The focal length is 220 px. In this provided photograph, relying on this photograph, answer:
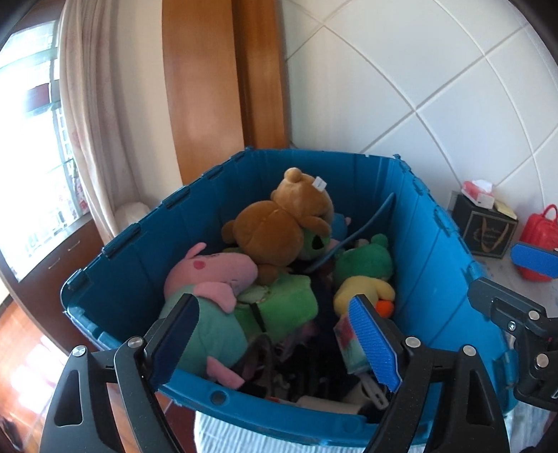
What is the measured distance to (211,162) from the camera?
721mm

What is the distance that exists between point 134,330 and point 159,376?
8.55 inches

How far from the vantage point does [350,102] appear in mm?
613

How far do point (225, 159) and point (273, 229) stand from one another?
0.465 metres

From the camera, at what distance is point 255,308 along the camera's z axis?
27.6 centimetres

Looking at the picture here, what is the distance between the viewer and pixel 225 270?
271 millimetres

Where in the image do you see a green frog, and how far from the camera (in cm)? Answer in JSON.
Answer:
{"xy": [365, 259], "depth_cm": 37.5}

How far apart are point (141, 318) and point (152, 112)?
1.074 meters

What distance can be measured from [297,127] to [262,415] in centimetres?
77.8

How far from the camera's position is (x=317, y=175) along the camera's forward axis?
56.7cm

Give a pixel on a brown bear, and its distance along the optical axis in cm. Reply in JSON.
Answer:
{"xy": [279, 220], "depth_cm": 34.2}

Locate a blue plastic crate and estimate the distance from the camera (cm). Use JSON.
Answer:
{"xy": [443, 278], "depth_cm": 19.0}

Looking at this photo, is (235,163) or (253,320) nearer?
(253,320)

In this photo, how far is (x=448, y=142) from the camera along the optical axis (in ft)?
1.803

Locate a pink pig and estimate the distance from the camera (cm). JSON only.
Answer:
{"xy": [214, 271], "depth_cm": 26.3}

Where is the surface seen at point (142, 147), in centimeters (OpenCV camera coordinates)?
(-76.0, -45.2, 101.2)

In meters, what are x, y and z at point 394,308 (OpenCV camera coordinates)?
(0.197, 0.138, 0.319)

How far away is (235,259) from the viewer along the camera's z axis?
292mm

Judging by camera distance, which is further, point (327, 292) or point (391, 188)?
point (391, 188)

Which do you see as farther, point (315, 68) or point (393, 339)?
point (315, 68)

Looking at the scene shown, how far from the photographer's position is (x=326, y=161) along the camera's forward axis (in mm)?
546
